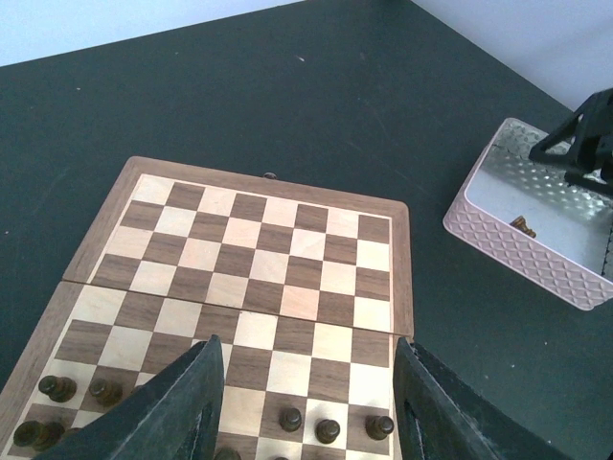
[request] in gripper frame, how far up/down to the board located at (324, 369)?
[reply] down: 14.6 cm
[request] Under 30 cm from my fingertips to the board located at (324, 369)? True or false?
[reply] true
